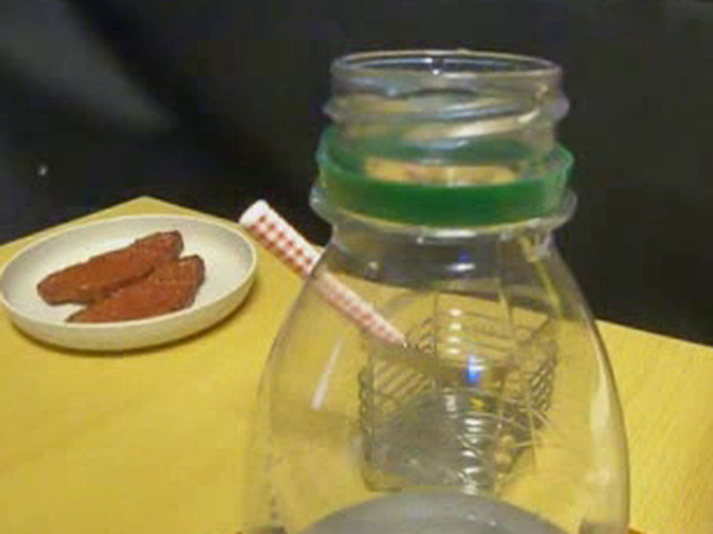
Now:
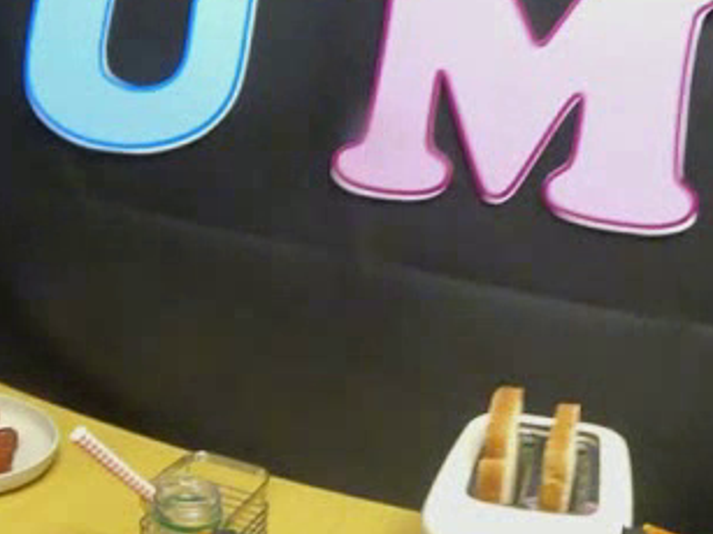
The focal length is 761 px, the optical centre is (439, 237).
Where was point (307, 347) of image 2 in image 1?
[601, 130]
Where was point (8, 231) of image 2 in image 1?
[200, 27]
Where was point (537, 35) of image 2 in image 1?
out of view
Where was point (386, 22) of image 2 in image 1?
out of view
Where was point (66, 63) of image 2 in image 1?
out of view
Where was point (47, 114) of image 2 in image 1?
out of view
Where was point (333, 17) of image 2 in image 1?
out of view
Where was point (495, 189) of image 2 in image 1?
out of view
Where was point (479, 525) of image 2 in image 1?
out of view
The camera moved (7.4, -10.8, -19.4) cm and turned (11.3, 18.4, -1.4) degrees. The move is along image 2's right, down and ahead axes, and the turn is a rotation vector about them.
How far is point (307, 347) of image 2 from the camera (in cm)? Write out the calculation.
Match in image 1: (601, 130)
Lens distortion: too large to triangulate
Depth by eye ≈ 77.2 cm
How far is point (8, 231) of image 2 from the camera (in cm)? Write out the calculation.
Match in image 1: (200, 27)
Lens distortion: too large to triangulate
Depth by eye ≈ 83.6 cm
